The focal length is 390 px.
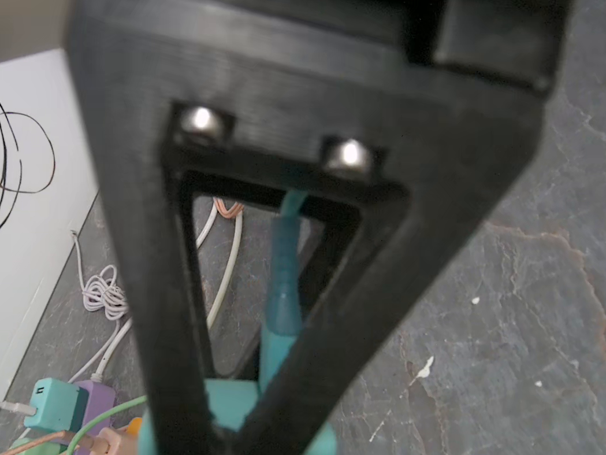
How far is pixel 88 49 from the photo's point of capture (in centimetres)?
4.7

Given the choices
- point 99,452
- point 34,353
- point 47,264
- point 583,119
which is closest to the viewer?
point 99,452

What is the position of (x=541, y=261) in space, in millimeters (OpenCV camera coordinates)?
(151, 23, 286)

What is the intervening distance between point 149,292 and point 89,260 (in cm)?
55.2

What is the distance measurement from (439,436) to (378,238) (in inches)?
9.21

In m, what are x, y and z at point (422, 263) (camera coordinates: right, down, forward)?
(0.017, 0.005, 0.061)

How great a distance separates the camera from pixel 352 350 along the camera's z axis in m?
0.063

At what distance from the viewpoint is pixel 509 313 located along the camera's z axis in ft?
0.904

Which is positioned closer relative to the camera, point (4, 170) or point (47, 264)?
point (4, 170)

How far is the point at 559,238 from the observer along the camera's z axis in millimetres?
290

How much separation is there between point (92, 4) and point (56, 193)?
2.193ft

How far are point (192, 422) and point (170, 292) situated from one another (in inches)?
0.86

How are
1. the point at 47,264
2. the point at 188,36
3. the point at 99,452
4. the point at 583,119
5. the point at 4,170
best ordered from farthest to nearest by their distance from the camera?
the point at 47,264, the point at 4,170, the point at 583,119, the point at 99,452, the point at 188,36

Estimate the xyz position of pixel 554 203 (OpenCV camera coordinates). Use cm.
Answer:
(16.7, -1.4, 30.4)

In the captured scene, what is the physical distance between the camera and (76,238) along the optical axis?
0.569 meters

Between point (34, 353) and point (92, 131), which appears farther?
point (34, 353)

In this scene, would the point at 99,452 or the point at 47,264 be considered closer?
the point at 99,452

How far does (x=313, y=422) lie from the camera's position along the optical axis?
0.065 m

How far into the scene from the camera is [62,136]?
61.3cm

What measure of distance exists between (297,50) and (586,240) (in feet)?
0.959

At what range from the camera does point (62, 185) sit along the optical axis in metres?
0.601

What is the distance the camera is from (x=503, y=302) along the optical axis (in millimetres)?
281

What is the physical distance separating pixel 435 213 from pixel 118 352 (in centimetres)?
43.2
